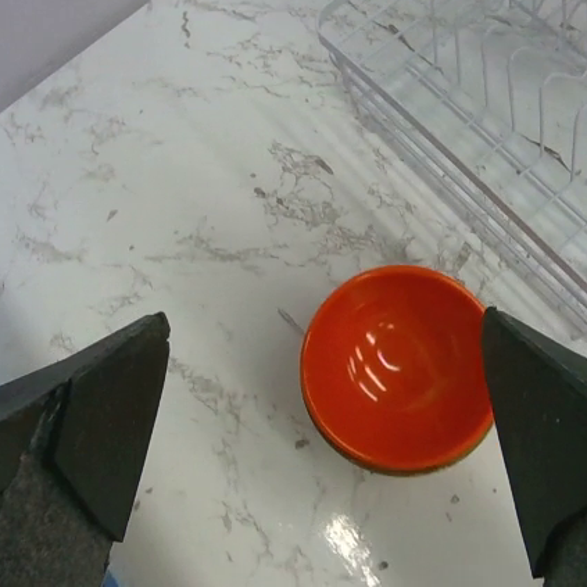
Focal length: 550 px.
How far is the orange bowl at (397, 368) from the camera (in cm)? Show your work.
Real span: about 11.2 cm
Edge pixels: (384, 267), (403, 473)
Span in pixels = sqrt((403 - 384)^2 + (473 - 267)^2) = 207 px
Depth = focal length * real span / span in pixels = 550 * 11.2 / 207 = 29.8 cm
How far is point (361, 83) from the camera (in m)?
0.483
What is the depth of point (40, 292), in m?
0.449
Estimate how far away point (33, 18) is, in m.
0.488
